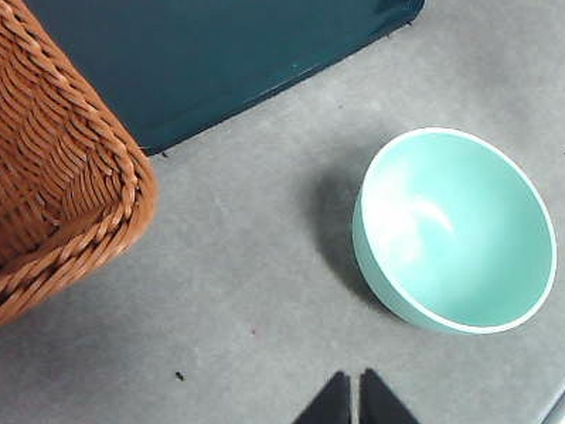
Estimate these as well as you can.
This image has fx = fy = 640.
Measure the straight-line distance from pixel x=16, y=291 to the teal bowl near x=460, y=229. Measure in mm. 252 millimeters
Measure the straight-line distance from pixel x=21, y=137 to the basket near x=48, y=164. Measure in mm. 19 millimeters
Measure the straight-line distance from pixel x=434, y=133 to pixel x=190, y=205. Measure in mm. 144 millimeters
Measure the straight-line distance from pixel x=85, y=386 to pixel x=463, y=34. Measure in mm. 358 millimeters
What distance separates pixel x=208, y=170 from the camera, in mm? 370 millimeters
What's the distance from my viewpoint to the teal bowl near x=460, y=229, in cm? 39 centimeters
